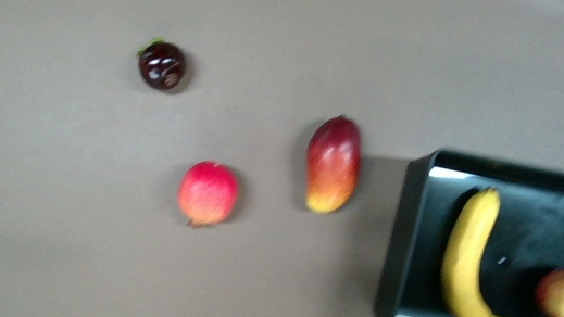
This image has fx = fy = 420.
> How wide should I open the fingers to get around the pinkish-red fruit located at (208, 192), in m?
approx. 0.068 m
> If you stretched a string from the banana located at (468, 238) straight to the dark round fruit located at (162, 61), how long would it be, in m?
approx. 0.441 m
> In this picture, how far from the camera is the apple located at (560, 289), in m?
approx. 0.514 m
